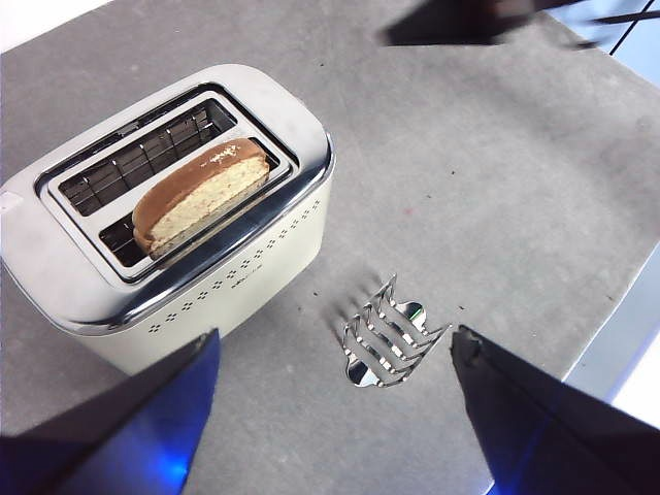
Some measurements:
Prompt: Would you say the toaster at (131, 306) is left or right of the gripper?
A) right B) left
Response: B

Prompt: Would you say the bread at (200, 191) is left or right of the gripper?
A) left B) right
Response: A

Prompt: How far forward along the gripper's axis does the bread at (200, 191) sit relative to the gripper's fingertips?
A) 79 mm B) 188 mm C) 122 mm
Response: B

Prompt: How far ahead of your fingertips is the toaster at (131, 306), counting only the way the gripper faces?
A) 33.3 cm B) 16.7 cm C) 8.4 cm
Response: B

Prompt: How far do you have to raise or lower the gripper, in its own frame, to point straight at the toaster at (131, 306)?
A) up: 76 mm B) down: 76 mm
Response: B

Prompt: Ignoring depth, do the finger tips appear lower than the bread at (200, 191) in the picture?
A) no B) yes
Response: B

